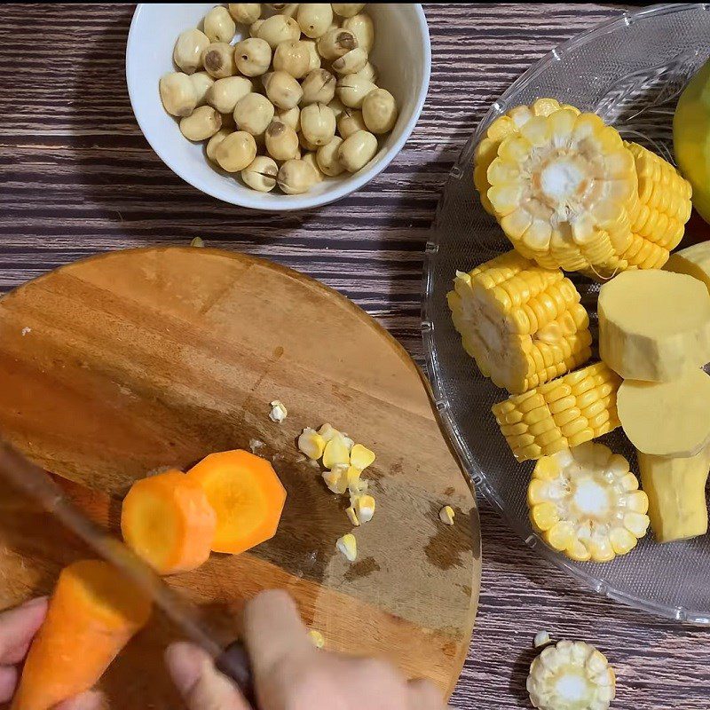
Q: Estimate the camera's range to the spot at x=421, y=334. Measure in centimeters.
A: 46.0 cm
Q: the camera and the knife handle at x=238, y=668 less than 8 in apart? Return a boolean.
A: false
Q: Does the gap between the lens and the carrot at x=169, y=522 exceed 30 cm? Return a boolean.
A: true
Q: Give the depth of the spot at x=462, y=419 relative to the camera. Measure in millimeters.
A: 446 mm
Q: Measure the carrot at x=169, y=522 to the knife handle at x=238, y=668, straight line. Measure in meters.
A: 0.061 m
